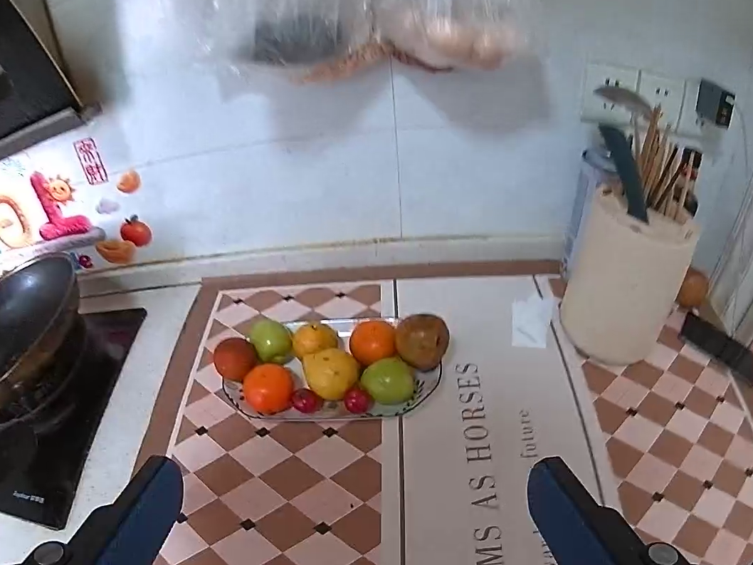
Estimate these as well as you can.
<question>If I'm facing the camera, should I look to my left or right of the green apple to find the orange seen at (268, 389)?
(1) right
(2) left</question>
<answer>1</answer>
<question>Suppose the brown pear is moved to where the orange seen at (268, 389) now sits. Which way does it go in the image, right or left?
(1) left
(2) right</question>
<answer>1</answer>
